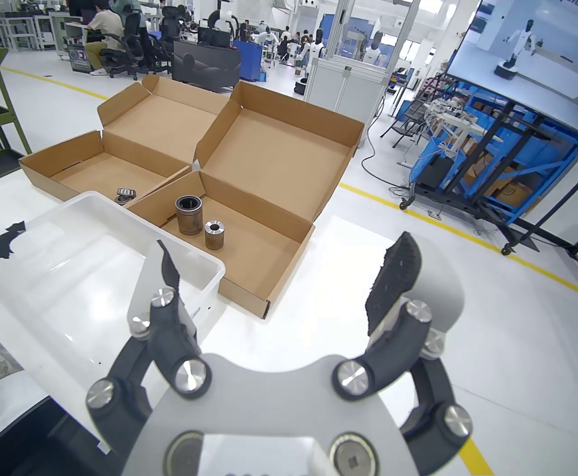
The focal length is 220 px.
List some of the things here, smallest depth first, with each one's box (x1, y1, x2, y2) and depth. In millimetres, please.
clear plastic bin: [0, 192, 225, 389]; 350 mm
metal cylinder: [205, 220, 225, 251]; 435 mm
metal cylinder: [175, 195, 203, 236]; 451 mm
brown cardboard box: [128, 171, 314, 318]; 486 mm
brown cardboard box: [195, 82, 364, 221]; 496 mm
brown cardboard box: [20, 131, 191, 201]; 527 mm
brown cardboard box: [97, 74, 228, 165]; 618 mm
brown cardboard box: [461, 137, 478, 156]; 1816 mm
brown cardboard box: [464, 153, 515, 197]; 1924 mm
white humanoid robot: [362, 32, 383, 65]; 2263 mm
large display screen: [172, 41, 241, 92]; 2836 mm
black office chair: [100, 13, 144, 80]; 2910 mm
black office chair: [160, 6, 180, 55]; 2930 mm
black office chair: [149, 33, 173, 74]; 3274 mm
white humanoid robot: [254, 26, 279, 71]; 4334 mm

